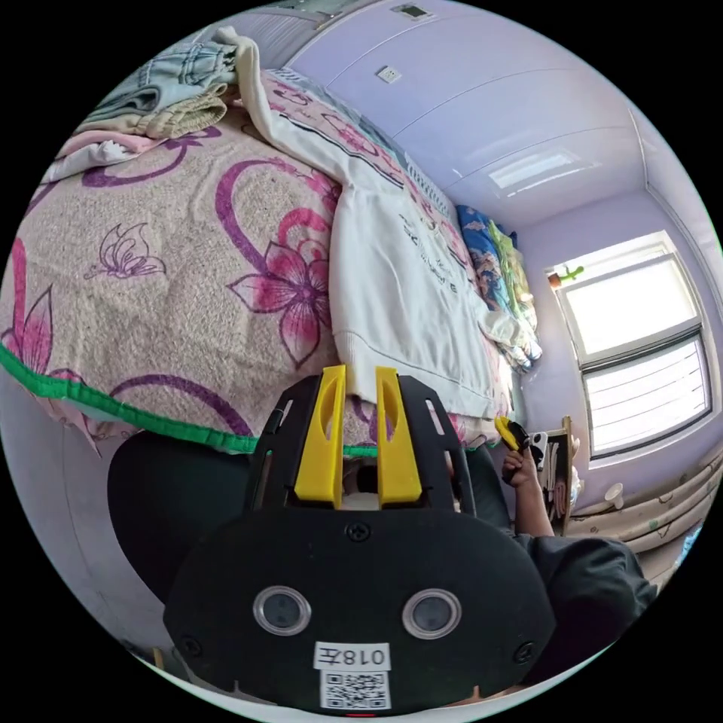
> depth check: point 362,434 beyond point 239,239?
yes
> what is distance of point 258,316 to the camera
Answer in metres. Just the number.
0.172
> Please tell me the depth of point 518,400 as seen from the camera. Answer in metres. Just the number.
1.172
